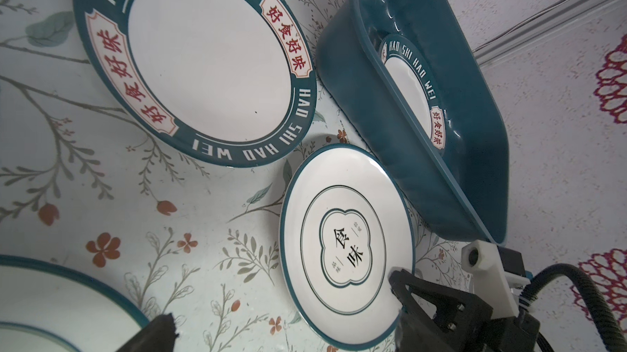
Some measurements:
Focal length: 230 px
Should the lettered plate at (51, 321) go left or right, in this view, to end up in line with the gripper?

right

which way does the dark teal plastic bin at (454, 180) need to move to get to the lettered-rim plate at (102, 5)? left or right?

left

Suppose the gripper extends 0.2 m forward. Do the fingertips end up short of the point level with the dark teal plastic bin at (454, 180)?

no

To get to the lettered-rim plate at (102, 5), does the dark teal plastic bin at (454, 180) need to travel up or down in the frame?

up

Tell me whether the dark teal plastic bin at (454, 180) has to head closer to the camera or farther from the camera to reach the lettered plate at (51, 321).

closer

For the lettered-rim plate at (102, 5) to reach the dark teal plastic bin at (454, 180), which depth direction relative to the camera is needed: farther or closer?

farther

